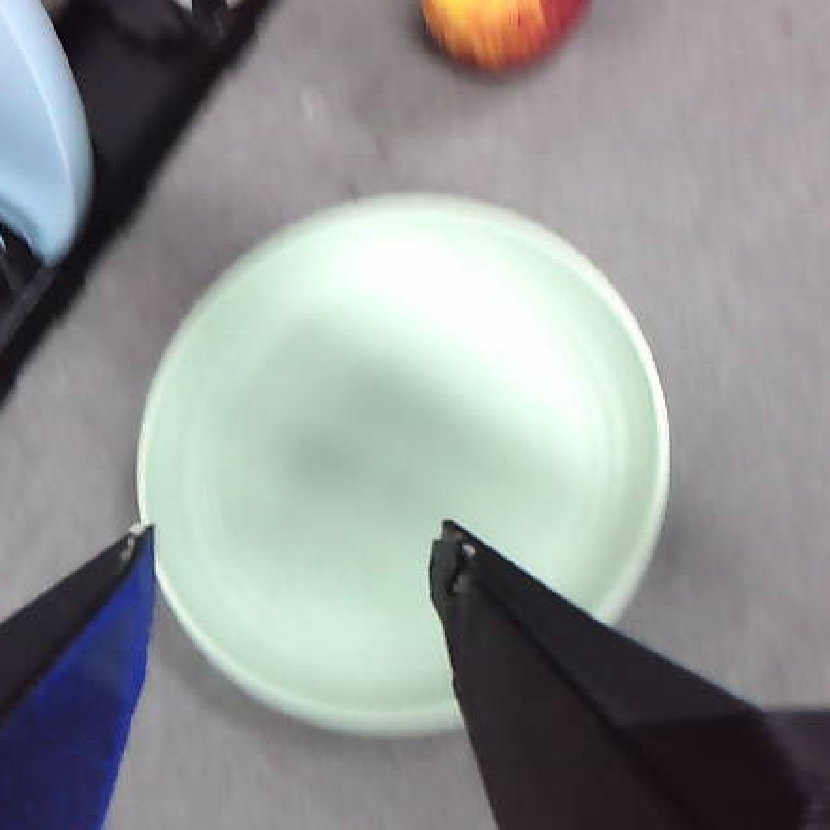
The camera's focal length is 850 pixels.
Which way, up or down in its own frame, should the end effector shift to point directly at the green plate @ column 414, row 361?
down
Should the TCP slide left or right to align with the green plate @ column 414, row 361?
right
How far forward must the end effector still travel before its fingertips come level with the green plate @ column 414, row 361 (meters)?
0.22m
